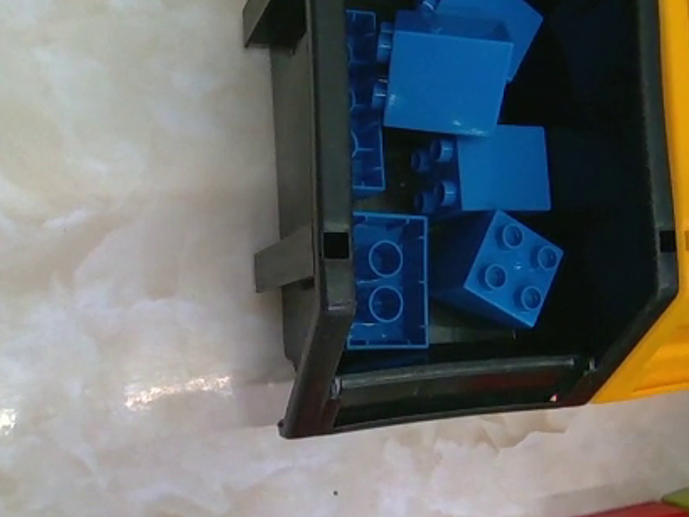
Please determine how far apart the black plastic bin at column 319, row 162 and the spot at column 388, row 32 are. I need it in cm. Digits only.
7.2

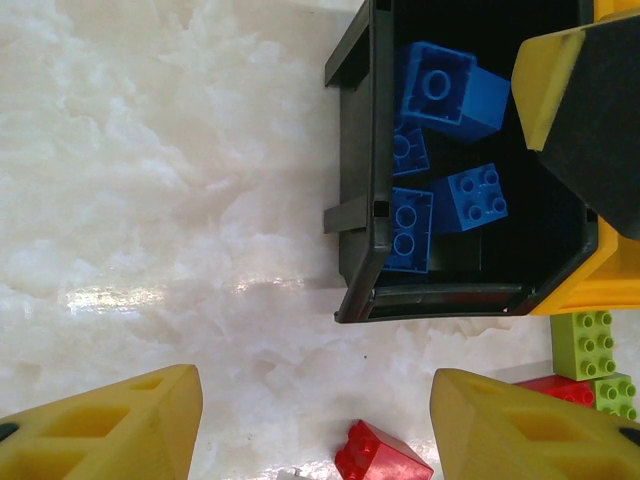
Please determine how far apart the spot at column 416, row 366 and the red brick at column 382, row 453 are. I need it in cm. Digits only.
6.1

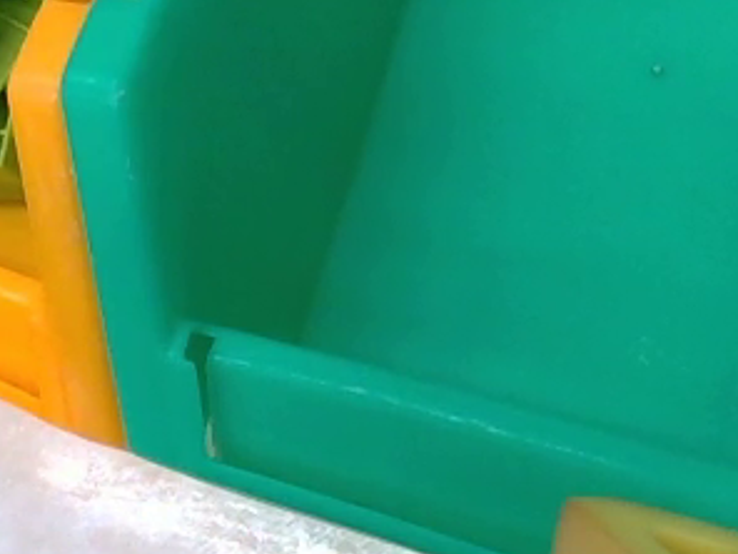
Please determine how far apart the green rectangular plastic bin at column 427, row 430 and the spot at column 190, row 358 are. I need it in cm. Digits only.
3.3

